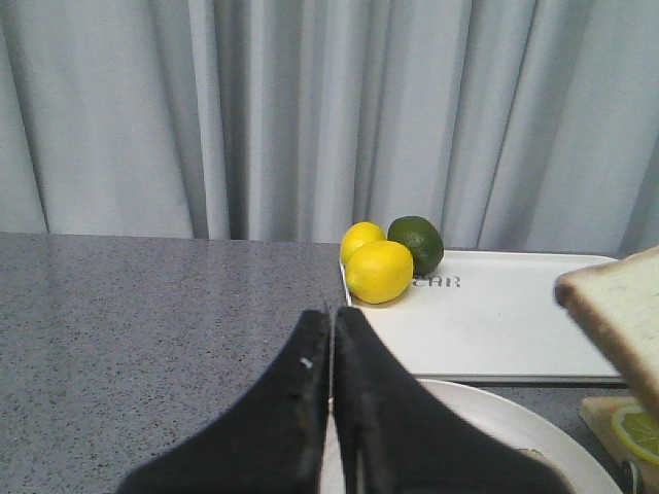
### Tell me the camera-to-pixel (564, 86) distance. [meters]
Around 0.691 m

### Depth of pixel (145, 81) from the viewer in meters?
Around 0.647 m

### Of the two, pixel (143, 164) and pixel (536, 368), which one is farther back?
Pixel (143, 164)

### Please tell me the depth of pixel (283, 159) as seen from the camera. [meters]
Around 0.728 m

